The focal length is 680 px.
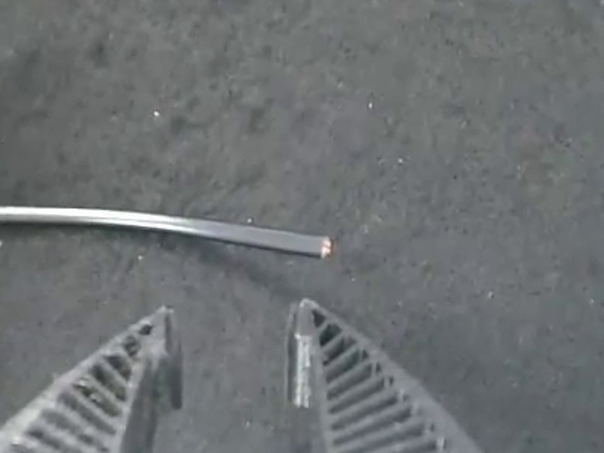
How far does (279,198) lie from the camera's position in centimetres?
18.4

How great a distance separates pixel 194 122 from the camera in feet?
0.617

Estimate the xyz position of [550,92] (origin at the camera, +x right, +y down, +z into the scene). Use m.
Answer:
(0.070, -0.038, 0.202)

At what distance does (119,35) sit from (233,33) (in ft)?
0.108

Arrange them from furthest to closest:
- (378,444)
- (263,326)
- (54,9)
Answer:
(54,9) → (263,326) → (378,444)

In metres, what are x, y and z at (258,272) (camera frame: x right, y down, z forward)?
(-0.011, 0.012, 0.177)

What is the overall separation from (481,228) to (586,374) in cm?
4.4

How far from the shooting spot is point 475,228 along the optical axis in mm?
187

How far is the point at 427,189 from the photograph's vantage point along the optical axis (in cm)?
18.9

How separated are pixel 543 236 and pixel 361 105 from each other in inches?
2.36

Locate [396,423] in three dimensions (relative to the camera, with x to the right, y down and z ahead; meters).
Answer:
(0.014, 0.029, 0.102)

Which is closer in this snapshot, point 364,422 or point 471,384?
point 364,422

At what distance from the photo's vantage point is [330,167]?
0.188 metres

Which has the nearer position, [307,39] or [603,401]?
[603,401]

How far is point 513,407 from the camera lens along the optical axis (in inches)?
6.83

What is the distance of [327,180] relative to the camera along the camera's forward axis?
0.187m

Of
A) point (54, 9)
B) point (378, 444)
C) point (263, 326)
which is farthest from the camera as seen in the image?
point (54, 9)

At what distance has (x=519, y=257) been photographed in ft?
0.610

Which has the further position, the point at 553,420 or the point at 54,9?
the point at 54,9

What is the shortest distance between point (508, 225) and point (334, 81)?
0.062m

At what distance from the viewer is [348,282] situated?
0.588 feet

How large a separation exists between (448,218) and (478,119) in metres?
0.031
